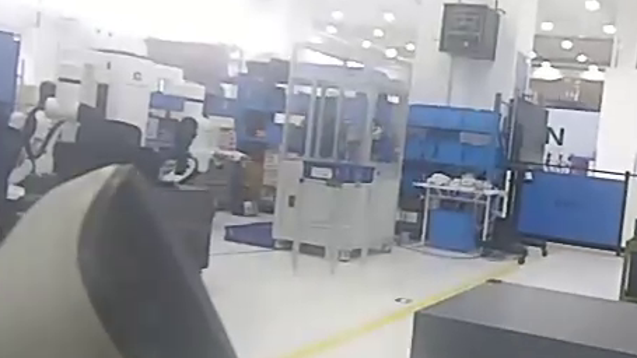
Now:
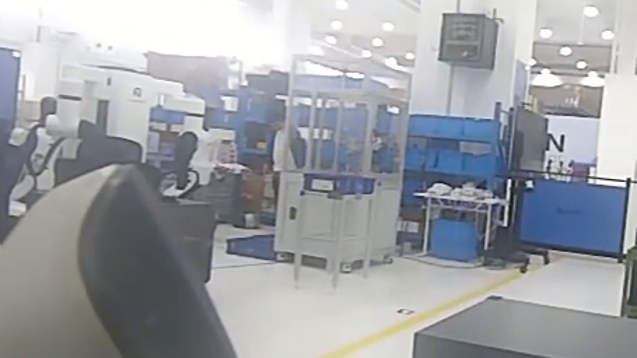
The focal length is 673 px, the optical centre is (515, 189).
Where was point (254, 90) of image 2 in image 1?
[254, 77]
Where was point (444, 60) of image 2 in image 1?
[445, 51]
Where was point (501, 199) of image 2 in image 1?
[500, 190]
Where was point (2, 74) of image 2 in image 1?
[1, 58]
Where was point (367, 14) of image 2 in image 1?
[368, 4]
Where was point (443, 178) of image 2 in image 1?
[442, 168]
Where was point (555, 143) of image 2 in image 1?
[554, 136]
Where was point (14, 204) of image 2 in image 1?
[13, 188]
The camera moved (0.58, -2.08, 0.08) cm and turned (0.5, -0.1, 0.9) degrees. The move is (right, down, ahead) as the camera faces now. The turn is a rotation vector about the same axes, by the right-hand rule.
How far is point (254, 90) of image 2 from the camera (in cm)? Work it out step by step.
Match in image 1: (254, 77)
Lens distortion: small
With the camera's turn undone = (254, 77) rotated by (-0.5, 0.1, -0.9) degrees = (254, 87)
Disparity in y = 87 − 90 = -3 px, too small to triangulate
Depth by eye ≈ 713.3 cm
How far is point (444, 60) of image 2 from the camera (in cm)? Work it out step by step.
Match in image 1: (445, 51)
Lens distortion: small
With the camera's turn undone = (445, 51) rotated by (-0.5, 0.1, -0.9) degrees = (444, 58)
Disparity in y = 58 − 60 = -2 px, too small to triangulate
Depth by eye ≈ 721.9 cm
